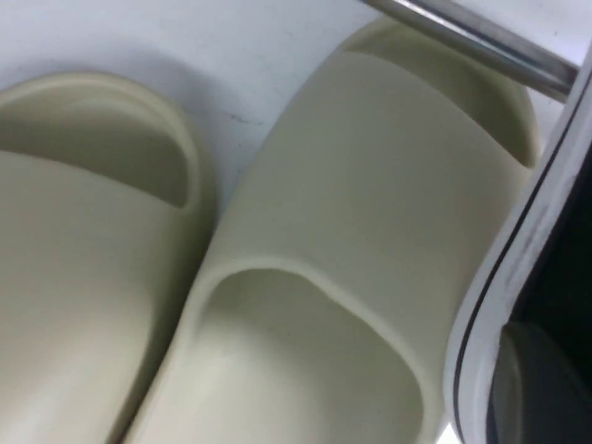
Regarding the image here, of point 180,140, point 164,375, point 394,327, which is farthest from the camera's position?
point 180,140

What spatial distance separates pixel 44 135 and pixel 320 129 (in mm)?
108

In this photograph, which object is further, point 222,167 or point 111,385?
point 222,167

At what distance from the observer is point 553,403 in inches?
3.22

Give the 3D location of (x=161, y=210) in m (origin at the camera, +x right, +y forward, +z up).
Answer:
(-0.044, 0.186, 0.004)

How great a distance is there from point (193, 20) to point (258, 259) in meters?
0.139

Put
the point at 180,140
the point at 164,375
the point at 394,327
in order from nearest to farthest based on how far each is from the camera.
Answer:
the point at 394,327 → the point at 164,375 → the point at 180,140

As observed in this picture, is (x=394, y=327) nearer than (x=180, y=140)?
Yes

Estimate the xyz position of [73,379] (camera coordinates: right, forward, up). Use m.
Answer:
(-0.062, 0.160, -0.044)

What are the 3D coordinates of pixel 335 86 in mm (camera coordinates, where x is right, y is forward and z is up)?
(12, 174, 42)

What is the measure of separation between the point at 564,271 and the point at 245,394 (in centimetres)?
12.5

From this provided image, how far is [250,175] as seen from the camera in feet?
0.564

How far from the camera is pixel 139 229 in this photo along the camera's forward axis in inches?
7.06

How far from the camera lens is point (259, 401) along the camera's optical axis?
0.648 ft

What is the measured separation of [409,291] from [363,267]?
0.59 inches

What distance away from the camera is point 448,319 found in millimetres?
155

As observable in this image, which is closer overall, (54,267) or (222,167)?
(54,267)

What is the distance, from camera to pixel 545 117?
232 mm

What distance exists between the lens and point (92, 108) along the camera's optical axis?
0.702 ft

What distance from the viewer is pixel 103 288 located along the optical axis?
0.168m

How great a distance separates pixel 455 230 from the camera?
0.163 metres

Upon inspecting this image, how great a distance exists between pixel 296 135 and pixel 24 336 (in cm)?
9.3

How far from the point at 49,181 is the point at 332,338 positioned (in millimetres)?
103
